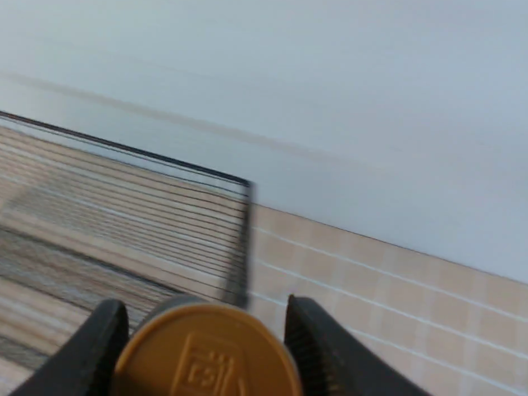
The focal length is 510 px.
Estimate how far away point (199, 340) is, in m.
0.09
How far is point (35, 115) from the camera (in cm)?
66.9
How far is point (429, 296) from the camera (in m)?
0.56
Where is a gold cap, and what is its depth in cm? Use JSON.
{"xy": [206, 357], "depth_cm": 8.6}
